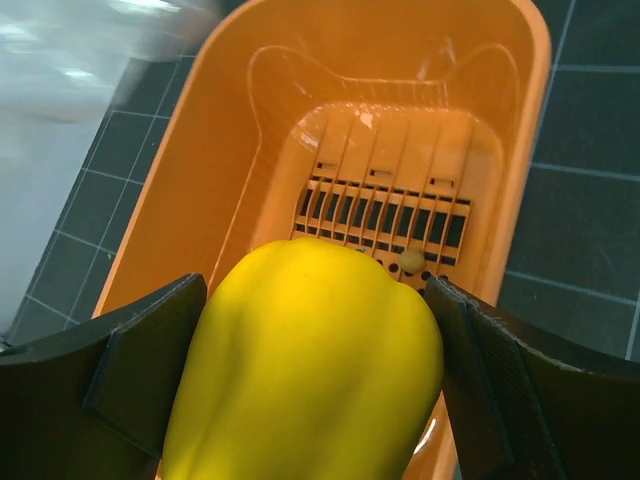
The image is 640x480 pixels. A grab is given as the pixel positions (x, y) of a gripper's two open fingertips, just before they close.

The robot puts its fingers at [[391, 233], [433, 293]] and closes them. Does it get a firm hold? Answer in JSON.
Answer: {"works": true}

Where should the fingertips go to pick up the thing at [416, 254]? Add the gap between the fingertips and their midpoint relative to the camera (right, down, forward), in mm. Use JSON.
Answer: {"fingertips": [[382, 261], [444, 260]], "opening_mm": 57, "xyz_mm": [84, 20, 364]}

